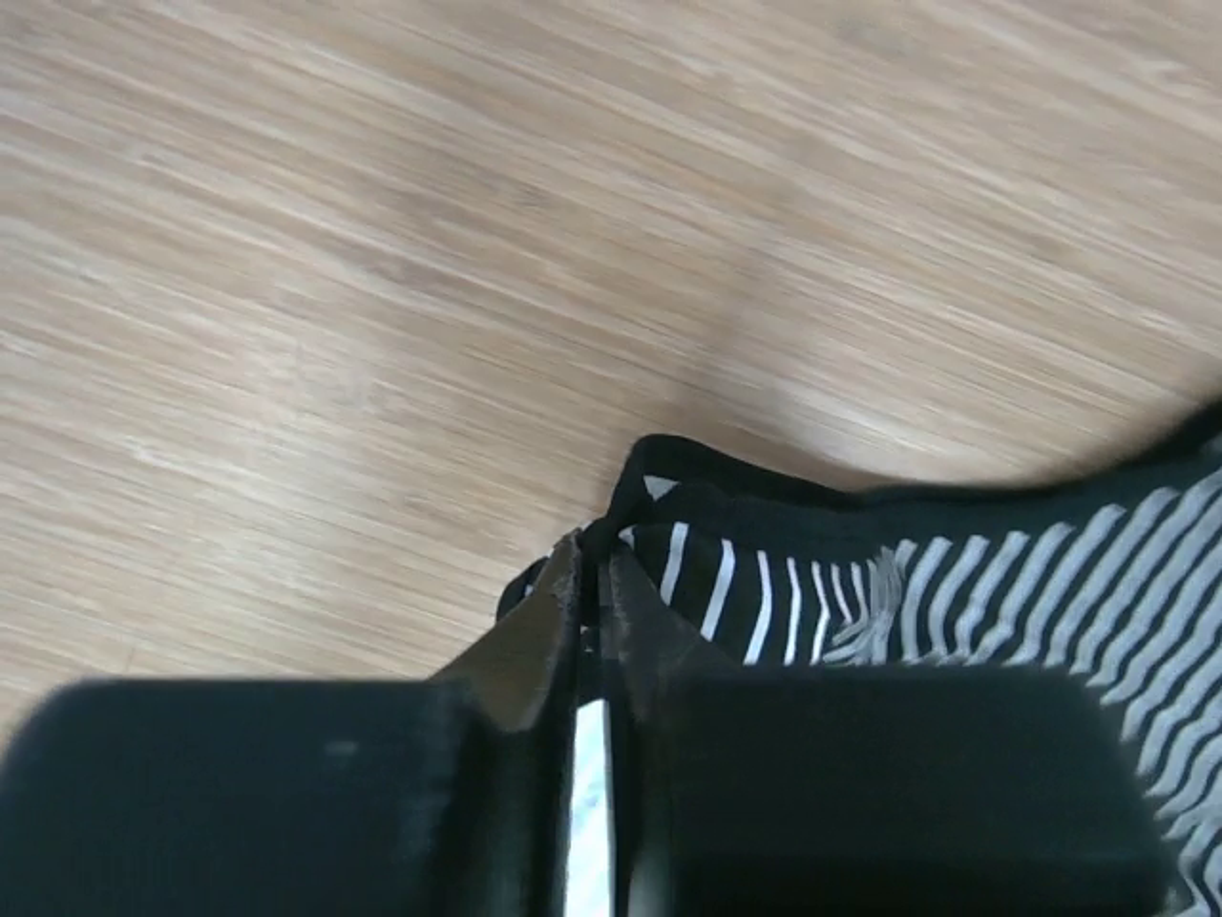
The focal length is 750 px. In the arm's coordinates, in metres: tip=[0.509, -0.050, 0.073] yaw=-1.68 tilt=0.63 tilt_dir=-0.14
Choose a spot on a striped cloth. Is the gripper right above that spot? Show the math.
Striped cloth: pixel (1089, 577)
Where the gripper would land: (593, 478)
Offset right in the picture ≈ 0.141 m
Offset up in the picture ≈ -0.029 m
Picture right, in the arm's axes = (cos(yaw), sin(yaw)) = (cos(-1.68), sin(-1.68)) = (-0.109, -0.994)
Picture up, in the arm's axes = (-sin(yaw), cos(yaw)) = (0.994, -0.109)
Move = offset right · picture right + offset up · picture up = 0.141 · (-0.109, -0.994) + (-0.029) · (0.994, -0.109) = (-0.044, -0.137) m
New position = tip + move = (0.509, -0.050) + (-0.044, -0.137) = (0.465, -0.187) m
Distance to move = √((-0.044)² + (-0.137)²) = 0.144 m
Lined up (within 0.02 m)? 0.144 ≥ 0.02, so no
